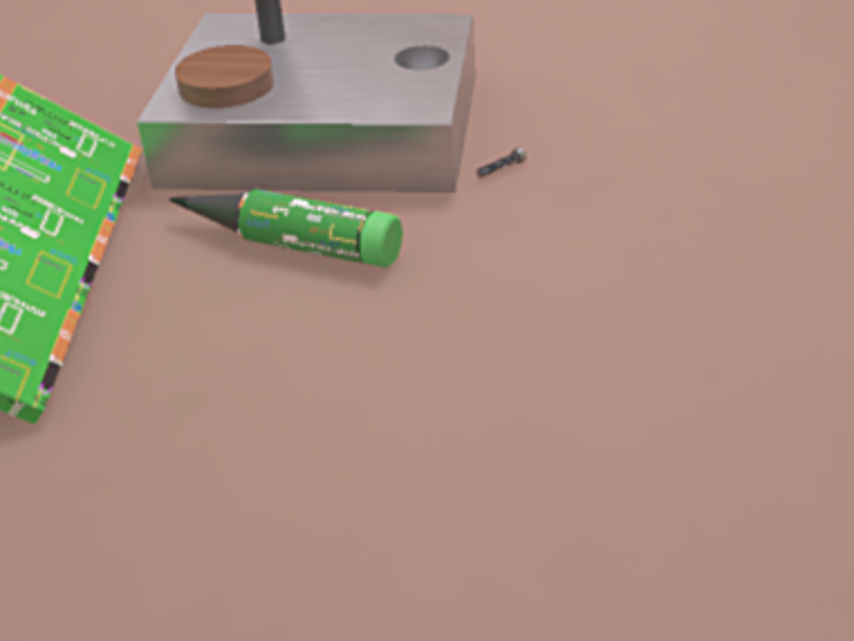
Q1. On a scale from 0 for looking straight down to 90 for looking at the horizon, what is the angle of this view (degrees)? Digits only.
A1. 52

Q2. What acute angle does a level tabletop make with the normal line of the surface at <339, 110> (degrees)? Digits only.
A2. 89

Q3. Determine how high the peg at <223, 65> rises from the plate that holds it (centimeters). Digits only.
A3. 0.9

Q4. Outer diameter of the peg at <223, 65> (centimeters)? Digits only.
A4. 3.7

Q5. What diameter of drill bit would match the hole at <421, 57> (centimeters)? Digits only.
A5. 2.3

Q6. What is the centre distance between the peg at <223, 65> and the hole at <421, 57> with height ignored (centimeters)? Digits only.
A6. 7.9

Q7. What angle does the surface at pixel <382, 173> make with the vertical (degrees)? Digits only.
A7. 0

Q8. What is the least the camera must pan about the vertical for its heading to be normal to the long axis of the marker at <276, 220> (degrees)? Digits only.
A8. 23

